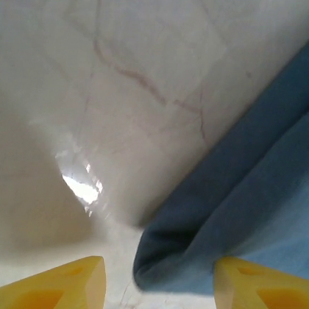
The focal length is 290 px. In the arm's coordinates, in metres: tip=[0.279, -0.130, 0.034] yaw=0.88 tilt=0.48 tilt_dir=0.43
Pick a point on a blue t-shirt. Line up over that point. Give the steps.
Blue t-shirt: at (307, 169)
Going straight down, the gripper lands at: (148, 251)
Offset right in the picture: about 0.051 m
Offset up in the picture: about 0.026 m
Picture right, in the arm's axes = (cos(yaw), sin(yaw)) = (cos(0.88), sin(0.88)) = (0.637, 0.771)
Picture up, in the arm's axes = (-sin(yaw), cos(yaw)) = (-0.771, 0.637)
Move = offset right * picture right + offset up * picture up = 0.051 * (0.637, 0.771) + 0.026 * (-0.771, 0.637) = (0.012, 0.056) m
Target = tip + move = (0.279, -0.130) + (0.012, 0.056) = (0.291, -0.074) m
Length of the move = sqrt(0.012^2 + 0.056^2) = 0.057 m
Lined up before the move (within 0.02 m)? 0.057 >= 0.02, so no
